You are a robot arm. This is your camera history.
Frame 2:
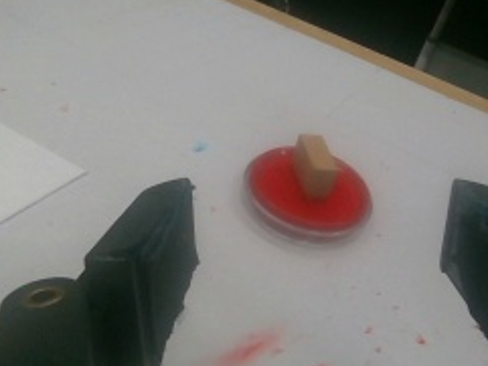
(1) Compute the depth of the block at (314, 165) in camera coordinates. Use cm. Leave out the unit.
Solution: 24.1
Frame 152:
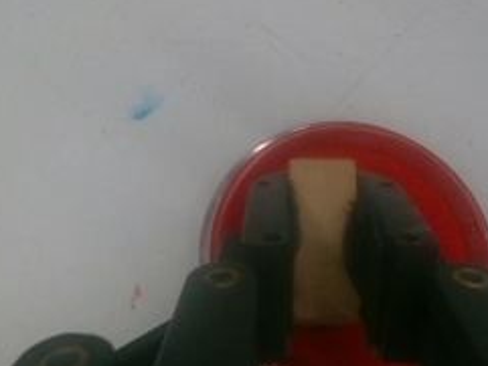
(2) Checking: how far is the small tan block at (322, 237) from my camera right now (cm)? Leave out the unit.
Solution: 9.7
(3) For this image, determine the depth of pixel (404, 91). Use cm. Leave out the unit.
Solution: 15.0
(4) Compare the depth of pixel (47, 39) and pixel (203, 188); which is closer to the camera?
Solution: pixel (203, 188)
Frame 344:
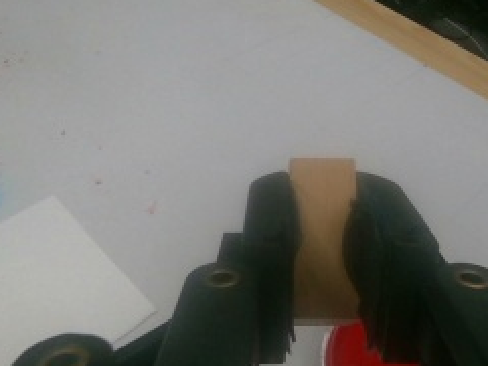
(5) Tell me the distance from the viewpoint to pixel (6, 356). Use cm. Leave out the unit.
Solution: 22.5
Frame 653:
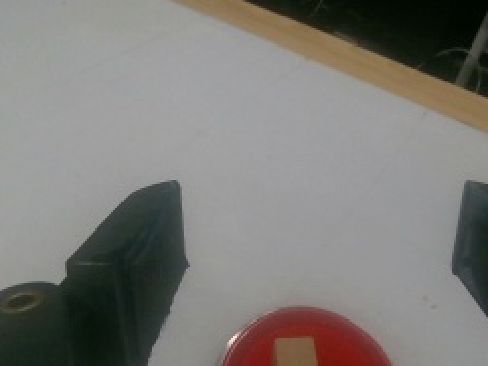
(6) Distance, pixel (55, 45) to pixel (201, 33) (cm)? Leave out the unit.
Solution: 12.6
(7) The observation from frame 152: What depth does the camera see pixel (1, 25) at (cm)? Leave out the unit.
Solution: 16.1
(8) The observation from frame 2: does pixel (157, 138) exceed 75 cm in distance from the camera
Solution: no
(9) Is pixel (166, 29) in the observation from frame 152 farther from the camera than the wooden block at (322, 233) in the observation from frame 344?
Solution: yes
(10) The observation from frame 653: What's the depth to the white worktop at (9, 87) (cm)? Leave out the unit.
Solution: 33.7
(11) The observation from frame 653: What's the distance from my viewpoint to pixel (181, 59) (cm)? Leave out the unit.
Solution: 38.5
